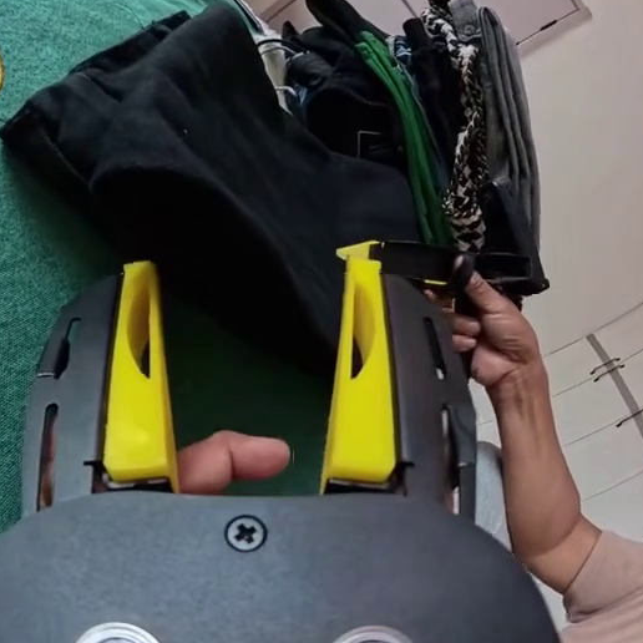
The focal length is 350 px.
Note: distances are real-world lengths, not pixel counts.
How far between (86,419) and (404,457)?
70 mm

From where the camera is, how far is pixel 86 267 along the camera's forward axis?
0.141 meters

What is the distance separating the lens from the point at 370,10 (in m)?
1.691

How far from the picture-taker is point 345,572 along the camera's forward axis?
0.049 metres

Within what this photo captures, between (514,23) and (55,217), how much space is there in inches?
109.49

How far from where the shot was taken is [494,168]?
439 millimetres

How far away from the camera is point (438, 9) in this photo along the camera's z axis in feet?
1.241

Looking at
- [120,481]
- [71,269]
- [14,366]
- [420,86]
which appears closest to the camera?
[120,481]

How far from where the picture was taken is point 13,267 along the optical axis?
110 mm

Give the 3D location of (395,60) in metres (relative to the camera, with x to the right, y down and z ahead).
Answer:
(0.125, -0.369, 0.418)

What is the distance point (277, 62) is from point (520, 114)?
1.256ft

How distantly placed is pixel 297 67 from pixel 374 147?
178 mm

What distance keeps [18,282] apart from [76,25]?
216mm

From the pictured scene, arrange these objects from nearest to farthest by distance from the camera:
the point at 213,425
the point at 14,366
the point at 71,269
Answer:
the point at 14,366 < the point at 71,269 < the point at 213,425

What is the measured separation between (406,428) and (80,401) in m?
0.074

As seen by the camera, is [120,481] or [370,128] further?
[370,128]

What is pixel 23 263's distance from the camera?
11.4 cm

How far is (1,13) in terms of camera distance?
0.101 meters

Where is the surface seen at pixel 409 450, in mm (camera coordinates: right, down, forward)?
(20, 28, 75)

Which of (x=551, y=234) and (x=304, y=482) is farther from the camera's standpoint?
(x=551, y=234)

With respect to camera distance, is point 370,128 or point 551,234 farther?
point 551,234

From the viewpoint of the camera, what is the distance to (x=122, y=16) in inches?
8.08

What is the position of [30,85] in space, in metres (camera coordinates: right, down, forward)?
(-0.165, -0.132, 0.124)
